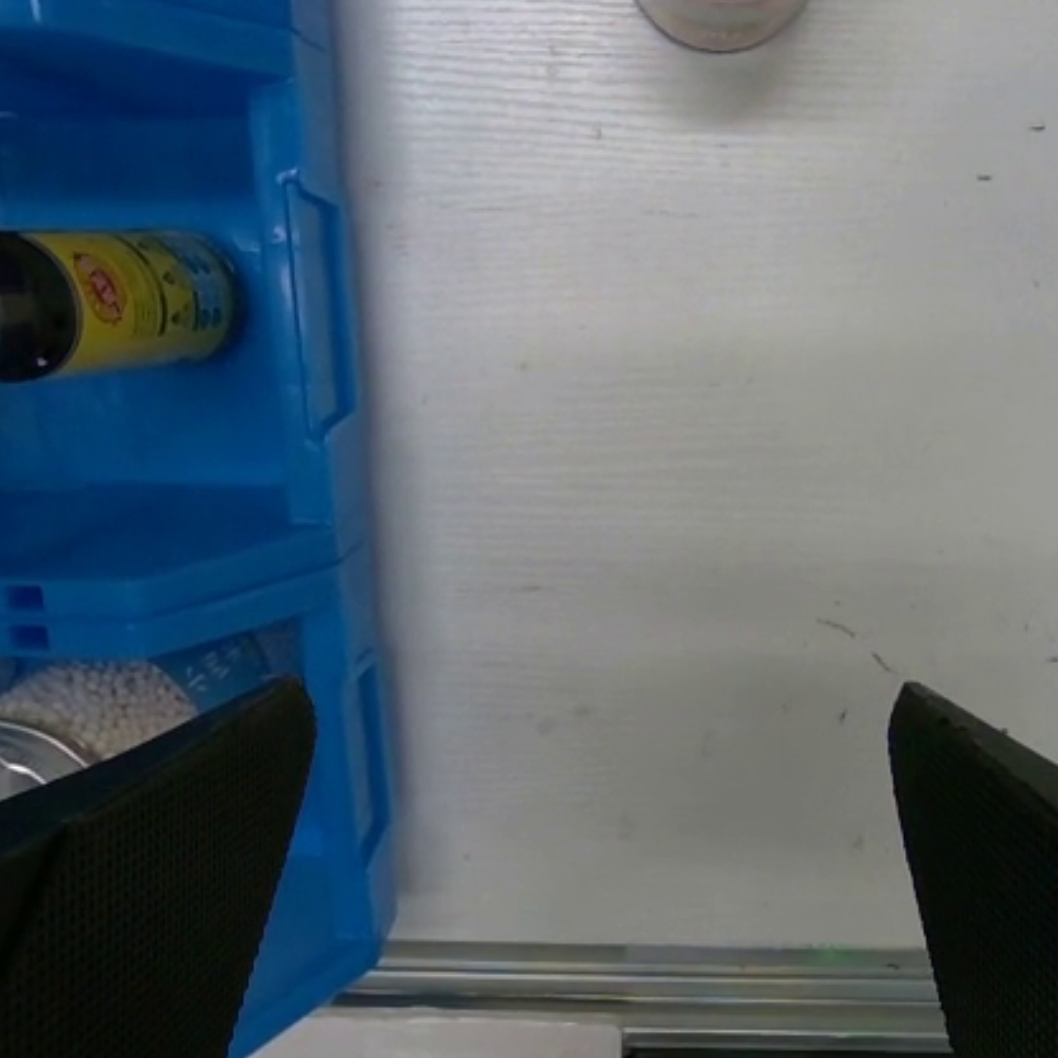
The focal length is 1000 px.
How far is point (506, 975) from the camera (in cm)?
42.7
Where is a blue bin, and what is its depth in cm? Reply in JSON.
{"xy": [145, 511], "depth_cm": 32.8}
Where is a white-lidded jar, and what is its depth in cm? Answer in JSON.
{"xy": [721, 24], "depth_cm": 28.1}
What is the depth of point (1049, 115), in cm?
32.0
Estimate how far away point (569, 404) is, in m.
0.353
